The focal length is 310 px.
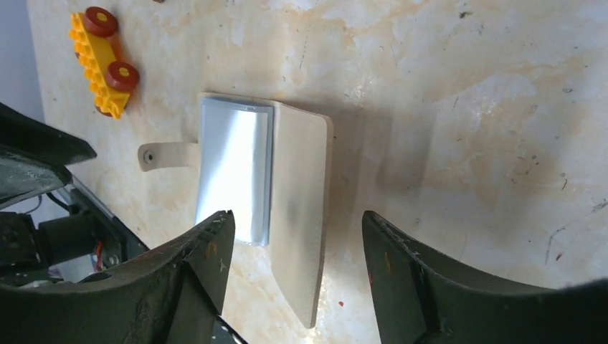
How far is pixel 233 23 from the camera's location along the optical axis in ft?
0.675

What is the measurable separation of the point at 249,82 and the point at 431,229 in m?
0.143

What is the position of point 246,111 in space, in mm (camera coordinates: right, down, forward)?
(-37, -40, 197)

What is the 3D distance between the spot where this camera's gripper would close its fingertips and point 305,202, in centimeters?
1.2

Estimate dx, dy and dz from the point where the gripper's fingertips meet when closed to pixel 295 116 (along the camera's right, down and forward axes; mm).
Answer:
(-1, -52, 19)

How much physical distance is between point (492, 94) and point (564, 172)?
0.038 meters

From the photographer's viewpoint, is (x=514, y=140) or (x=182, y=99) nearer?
(x=514, y=140)

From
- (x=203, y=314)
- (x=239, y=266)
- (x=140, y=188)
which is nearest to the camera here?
(x=203, y=314)

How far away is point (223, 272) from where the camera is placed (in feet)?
0.418

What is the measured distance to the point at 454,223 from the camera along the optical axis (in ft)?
0.456

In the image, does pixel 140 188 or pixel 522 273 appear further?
pixel 140 188

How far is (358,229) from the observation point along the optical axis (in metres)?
0.173

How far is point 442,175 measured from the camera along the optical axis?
139 millimetres

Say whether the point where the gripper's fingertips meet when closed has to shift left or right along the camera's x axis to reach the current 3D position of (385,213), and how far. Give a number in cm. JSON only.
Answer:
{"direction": "right", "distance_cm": 4.6}

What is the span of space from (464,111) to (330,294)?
13.1 centimetres

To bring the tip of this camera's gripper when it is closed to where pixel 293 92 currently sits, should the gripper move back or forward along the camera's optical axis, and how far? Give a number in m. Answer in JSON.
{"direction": "forward", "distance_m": 0.035}

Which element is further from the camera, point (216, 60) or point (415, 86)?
point (216, 60)

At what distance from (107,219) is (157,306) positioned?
17.50 inches

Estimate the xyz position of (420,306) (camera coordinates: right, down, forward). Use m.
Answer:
(0.028, 0.032, 0.075)

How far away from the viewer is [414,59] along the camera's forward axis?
0.450 feet

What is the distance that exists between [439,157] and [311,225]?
0.220 ft

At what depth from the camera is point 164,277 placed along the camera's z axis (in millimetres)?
75

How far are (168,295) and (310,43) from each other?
0.144 metres

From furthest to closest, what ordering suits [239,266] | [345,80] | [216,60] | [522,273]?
[239,266], [216,60], [345,80], [522,273]

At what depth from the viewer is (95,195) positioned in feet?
1.536

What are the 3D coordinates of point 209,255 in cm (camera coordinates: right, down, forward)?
(-3.3, 2.8, 10.8)

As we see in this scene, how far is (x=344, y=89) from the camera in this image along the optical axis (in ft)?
0.532
